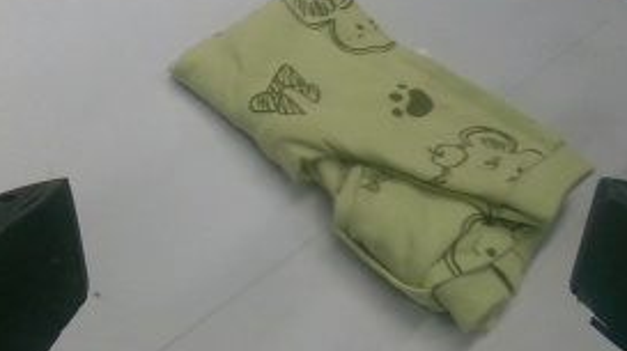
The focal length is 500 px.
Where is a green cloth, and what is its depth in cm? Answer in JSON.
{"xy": [446, 177], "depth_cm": 24.4}
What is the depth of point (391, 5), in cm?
38.1
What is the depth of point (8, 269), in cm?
6.8
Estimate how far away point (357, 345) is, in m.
0.23
